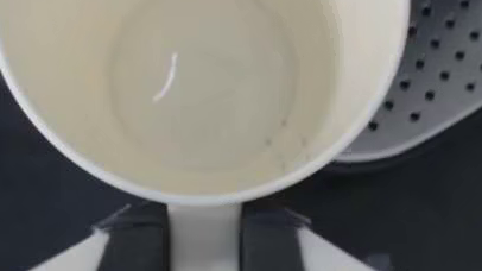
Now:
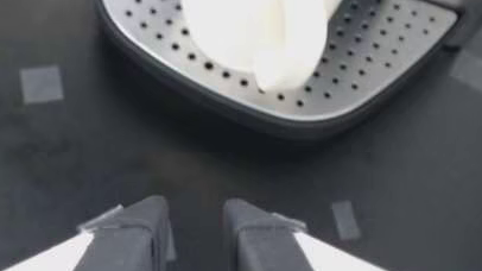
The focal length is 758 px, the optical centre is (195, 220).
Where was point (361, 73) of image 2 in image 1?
[429, 97]
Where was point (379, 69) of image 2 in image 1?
[456, 94]
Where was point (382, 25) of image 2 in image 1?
[476, 25]
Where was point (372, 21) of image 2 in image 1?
[462, 18]
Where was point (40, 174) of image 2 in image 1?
[6, 175]
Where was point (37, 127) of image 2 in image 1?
[9, 113]
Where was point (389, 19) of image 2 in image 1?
out of view
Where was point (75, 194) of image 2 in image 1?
[44, 206]
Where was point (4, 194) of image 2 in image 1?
out of view
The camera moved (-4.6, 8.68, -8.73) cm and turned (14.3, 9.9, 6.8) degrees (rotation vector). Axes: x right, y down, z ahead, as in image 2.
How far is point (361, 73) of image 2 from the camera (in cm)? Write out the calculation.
Match in image 1: (429, 97)
Lens distortion: small
With the camera's turn undone = (429, 97) rotated by (-14.3, -9.9, -6.8) degrees = (285, 270)
Parallax in y = 270 − 73 = 197 px
Pixels from centre = 270 − 220 = 50 px
Depth = (focal length × move down − pixels from centre × move ahead) / parallax = (758 × 8.68 − 50 × (-8.73)) / 197 = (6579.44 − (-436.5)) / 197 = 7015.94 / 197 = 35.6 cm
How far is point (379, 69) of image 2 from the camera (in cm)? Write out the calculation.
Match in image 1: (456, 94)
Lens distortion: small
With the camera's turn undone = (456, 94) rotated by (-14.3, -9.9, -6.8) degrees = (309, 265)
Parallax in y = 265 − 69 = 196 px
Pixels from centre = 265 − 220 = 45 px
Depth = (focal length × move down − pixels from centre × move ahead) / parallax = (758 × 8.68 − 45 × (-8.73)) / 196 = (6579.44 − (-392.85)) / 196 = 6972.29 / 196 = 35.6 cm
